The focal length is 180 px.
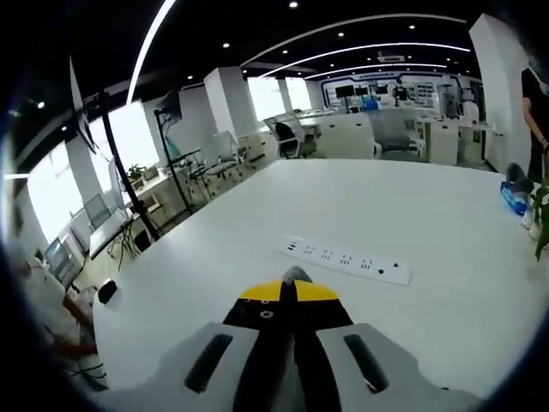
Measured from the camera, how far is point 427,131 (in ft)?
5.298

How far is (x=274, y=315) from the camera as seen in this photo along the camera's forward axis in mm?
71

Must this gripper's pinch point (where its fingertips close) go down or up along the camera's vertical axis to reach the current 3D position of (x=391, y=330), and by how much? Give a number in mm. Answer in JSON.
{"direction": "down", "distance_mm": 131}

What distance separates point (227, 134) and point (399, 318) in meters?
3.362

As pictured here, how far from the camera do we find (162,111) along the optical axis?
1381 mm

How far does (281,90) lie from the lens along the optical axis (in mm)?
5368

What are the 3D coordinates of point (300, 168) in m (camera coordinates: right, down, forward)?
(0.081, -0.151, 0.843)

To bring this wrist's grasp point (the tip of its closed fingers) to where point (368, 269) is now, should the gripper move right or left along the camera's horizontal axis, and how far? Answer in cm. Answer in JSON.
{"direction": "right", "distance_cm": 14.4}

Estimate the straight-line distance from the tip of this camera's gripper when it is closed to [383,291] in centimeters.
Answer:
21.1

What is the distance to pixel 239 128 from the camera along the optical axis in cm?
397.4

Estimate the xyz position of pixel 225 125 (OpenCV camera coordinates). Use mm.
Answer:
(-1408, -1820, 3980)

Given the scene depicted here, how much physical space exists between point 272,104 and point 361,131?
4.037 metres

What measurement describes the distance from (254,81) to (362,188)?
5672 millimetres

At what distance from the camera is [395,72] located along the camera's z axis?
4247 millimetres

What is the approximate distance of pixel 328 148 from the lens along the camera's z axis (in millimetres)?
2591

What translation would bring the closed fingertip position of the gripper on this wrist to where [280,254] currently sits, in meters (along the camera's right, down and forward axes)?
(-0.017, 0.062, 0.258)

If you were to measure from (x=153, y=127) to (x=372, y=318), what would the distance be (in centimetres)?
501.2

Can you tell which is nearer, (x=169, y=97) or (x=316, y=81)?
(x=169, y=97)

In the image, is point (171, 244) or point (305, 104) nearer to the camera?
point (171, 244)

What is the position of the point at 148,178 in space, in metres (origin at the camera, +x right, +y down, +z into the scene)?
(-2.090, -0.340, 2.244)

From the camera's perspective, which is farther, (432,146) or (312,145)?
(312,145)

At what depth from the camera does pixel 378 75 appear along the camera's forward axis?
465.2 cm

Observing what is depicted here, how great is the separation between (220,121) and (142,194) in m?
3.074

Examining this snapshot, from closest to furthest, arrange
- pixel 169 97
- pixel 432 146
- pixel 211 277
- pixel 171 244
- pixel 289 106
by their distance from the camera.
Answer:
pixel 211 277 < pixel 171 244 < pixel 169 97 < pixel 432 146 < pixel 289 106

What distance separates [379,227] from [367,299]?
18.7 centimetres

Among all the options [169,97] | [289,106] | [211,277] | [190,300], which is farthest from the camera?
[289,106]

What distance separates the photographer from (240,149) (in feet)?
11.793
